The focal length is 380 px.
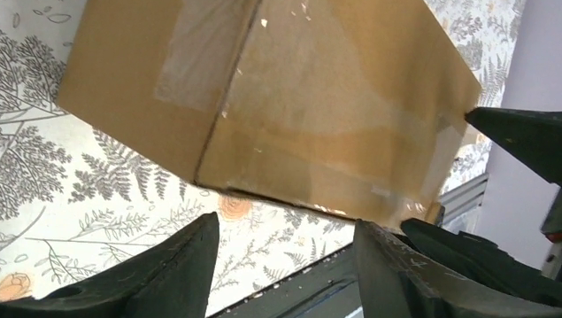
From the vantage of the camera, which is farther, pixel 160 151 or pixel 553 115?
pixel 553 115

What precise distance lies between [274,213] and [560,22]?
25.62 inches

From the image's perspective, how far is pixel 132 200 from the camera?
11.05 inches

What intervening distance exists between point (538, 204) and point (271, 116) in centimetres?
81.4

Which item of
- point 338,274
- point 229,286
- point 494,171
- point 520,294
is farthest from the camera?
point 494,171

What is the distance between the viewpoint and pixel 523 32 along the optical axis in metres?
0.712

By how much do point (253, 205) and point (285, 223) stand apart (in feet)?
0.179

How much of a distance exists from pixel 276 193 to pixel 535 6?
777mm

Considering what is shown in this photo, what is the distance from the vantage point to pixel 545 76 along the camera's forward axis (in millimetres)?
697

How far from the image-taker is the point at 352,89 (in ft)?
0.527

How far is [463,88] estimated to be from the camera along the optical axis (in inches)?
9.23

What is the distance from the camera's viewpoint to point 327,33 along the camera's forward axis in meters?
0.144

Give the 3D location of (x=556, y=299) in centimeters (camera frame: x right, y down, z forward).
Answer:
(11.8, 6.0, 15.4)

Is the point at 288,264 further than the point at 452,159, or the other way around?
the point at 288,264

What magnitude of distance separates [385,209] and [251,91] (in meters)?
0.116

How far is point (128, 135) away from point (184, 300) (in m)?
0.090

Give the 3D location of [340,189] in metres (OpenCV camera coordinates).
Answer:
(0.027, 0.014, 0.172)

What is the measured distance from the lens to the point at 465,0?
537 mm

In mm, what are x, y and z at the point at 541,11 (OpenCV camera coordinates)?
(475, -268, 686)

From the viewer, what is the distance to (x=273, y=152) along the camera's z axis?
14.0 cm

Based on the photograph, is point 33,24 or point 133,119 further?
point 33,24

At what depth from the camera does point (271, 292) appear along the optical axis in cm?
41.4

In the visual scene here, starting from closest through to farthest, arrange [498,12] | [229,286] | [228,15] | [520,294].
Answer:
[228,15]
[520,294]
[229,286]
[498,12]
